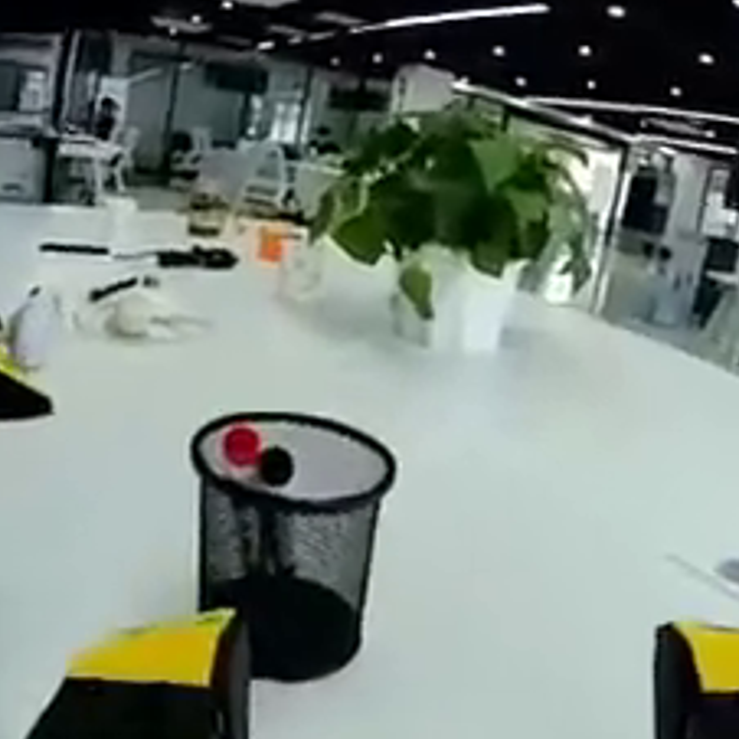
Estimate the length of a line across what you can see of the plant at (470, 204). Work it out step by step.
Physical size ≈ 30.7 cm
Edge pixels: (331, 238), (573, 180)
Size in the image = √((573 - 331)² + (238 - 180)²) = 249 px
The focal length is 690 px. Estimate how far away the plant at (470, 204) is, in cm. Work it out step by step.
Distance from the camera = focal length · physical size / size in the image = 690 · 30.7 / 249 = 85.1 cm
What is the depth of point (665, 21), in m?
4.645
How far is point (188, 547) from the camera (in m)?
0.363
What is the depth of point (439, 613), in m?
0.352
